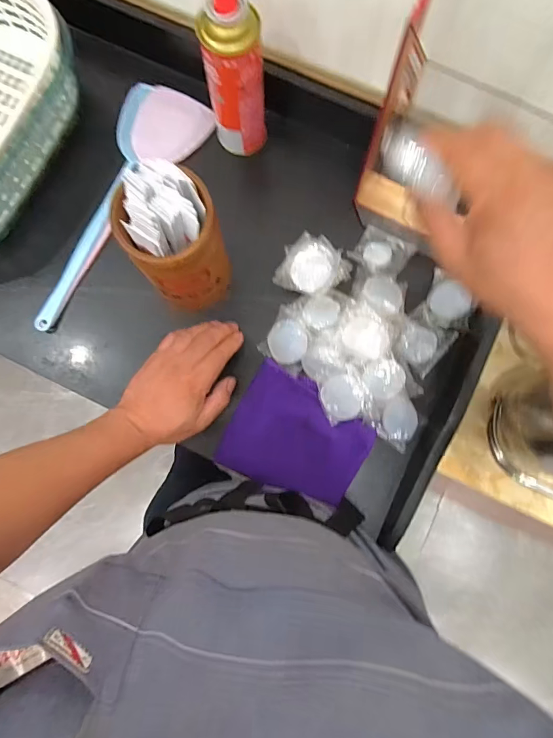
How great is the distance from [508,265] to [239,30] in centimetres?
36.4

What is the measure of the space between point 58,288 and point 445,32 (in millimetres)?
530

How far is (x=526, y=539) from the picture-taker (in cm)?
128.8

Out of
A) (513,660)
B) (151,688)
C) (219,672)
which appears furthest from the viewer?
(513,660)

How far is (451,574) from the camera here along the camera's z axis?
54.14 inches

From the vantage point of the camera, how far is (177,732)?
18.8 centimetres

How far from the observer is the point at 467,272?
30.1 cm

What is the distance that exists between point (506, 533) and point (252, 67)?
1.432m

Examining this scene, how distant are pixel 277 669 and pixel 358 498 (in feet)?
0.949

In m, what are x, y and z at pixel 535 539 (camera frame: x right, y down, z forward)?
(0.793, 0.520, 1.272)

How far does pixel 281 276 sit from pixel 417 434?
261 millimetres

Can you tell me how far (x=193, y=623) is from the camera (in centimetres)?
24.5

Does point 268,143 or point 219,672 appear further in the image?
point 268,143

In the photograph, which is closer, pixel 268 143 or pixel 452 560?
pixel 268 143

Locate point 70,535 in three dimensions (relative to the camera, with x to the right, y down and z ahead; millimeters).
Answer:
(-661, 533, 1334)

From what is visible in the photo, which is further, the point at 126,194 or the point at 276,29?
the point at 276,29

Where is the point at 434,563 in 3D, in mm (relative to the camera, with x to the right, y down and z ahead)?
(531, 655, 1401)

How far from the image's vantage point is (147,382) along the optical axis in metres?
0.498

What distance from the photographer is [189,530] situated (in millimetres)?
347

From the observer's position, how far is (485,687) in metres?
0.252

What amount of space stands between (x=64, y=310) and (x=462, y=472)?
1.945 feet

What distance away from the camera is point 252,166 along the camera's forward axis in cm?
60.3

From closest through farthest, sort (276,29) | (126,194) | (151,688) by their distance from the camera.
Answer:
(151,688) < (126,194) < (276,29)
